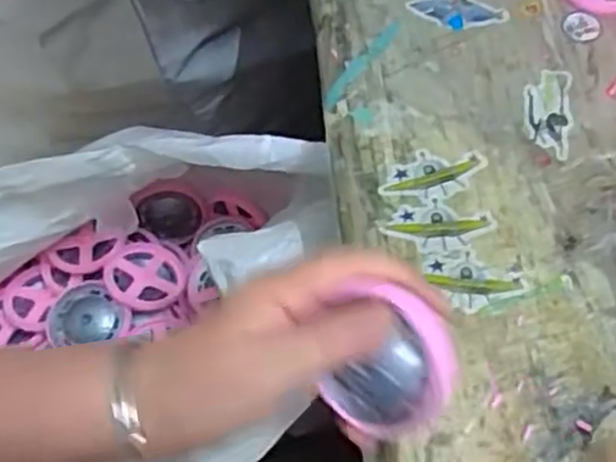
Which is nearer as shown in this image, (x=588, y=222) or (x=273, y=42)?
(x=588, y=222)

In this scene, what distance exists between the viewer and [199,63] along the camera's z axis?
0.671 meters

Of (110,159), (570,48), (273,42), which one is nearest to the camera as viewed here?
(570,48)

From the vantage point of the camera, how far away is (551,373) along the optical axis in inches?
14.12

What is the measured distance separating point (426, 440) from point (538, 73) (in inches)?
9.11

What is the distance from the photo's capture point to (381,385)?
30.7 cm

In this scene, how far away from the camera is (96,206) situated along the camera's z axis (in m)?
0.590

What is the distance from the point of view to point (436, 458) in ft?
1.146

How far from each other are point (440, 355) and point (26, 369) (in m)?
0.173

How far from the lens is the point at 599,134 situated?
0.418m

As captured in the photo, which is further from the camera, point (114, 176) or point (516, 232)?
point (114, 176)

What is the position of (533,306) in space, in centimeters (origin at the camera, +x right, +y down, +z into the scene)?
(11.7, 3.9, 37.6)

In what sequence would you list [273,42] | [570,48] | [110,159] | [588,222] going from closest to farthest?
[588,222], [570,48], [110,159], [273,42]

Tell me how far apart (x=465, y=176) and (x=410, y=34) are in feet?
0.367

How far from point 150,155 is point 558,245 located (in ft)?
0.960

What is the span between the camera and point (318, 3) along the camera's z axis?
48.8 cm

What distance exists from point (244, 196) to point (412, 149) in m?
0.294

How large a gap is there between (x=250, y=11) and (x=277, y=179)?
0.511ft

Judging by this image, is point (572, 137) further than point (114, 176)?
No

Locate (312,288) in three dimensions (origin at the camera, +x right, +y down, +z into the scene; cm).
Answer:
(0.3, 2.3, 30.5)

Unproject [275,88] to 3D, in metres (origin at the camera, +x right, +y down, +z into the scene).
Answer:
(-0.032, -0.150, 0.781)

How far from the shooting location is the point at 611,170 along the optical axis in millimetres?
403

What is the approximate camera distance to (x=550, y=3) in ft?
1.544
